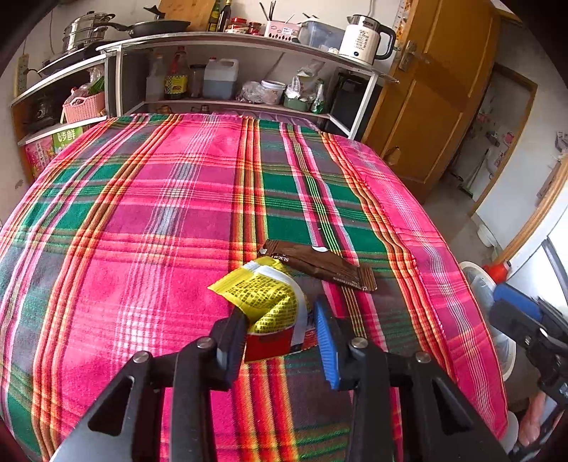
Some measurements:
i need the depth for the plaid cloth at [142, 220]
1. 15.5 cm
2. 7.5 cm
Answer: 1. 15.5 cm
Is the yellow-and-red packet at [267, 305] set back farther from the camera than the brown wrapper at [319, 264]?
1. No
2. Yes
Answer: 1. No
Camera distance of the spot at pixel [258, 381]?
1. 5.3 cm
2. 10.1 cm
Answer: 2. 10.1 cm
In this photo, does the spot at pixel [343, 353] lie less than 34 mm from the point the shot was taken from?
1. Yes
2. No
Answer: 2. No
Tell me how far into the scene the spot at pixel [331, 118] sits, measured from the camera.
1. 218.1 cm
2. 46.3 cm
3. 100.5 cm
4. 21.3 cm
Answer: 3. 100.5 cm
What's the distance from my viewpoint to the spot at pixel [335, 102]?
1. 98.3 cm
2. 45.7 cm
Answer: 1. 98.3 cm
